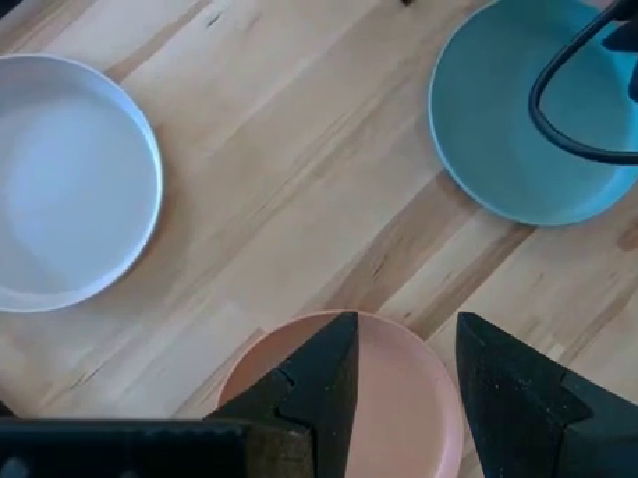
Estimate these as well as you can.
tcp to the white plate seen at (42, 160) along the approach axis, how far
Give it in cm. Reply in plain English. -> The fingertips would draw level with the white plate seen at (42, 160) after a forward move of 24.5cm.
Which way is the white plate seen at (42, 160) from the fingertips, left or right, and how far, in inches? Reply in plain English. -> The lateral move that lines the hand up with the white plate seen at (42, 160) is 10.3in to the left.
